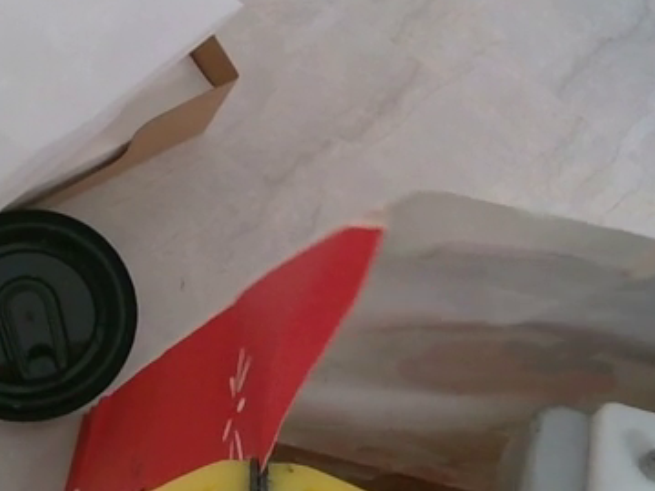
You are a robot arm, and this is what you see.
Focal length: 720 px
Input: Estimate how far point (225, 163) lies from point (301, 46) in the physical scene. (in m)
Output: 0.103 meters
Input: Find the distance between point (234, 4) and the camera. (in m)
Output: It's 0.323 meters away.
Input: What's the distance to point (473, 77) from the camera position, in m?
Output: 0.509 meters or so.
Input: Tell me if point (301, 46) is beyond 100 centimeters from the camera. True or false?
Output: False.
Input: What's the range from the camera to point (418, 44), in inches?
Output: Roughly 19.5 inches from the viewpoint.
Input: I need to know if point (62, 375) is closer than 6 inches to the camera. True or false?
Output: False.
